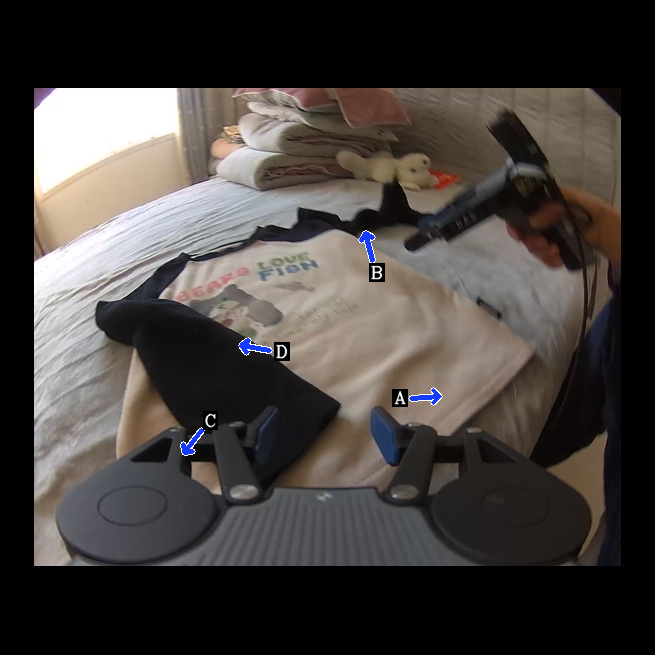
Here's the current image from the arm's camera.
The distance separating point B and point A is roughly 0.350 metres.
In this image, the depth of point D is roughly 0.231 metres.
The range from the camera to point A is 0.197 metres.
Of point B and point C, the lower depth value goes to point C.
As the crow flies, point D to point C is 0.160 metres.
